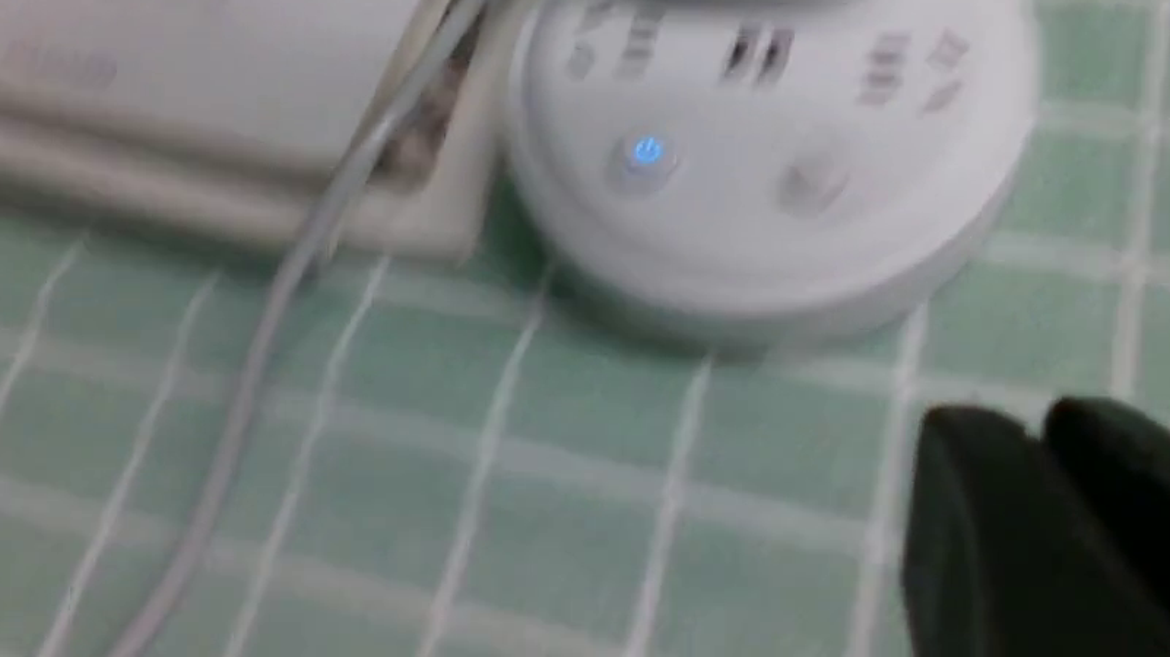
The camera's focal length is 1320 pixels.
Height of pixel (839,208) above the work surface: 3cm.
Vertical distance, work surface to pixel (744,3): 3cm.
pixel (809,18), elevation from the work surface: 3cm.
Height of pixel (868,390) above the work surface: 0cm.
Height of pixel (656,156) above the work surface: 3cm.
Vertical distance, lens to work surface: 33cm.
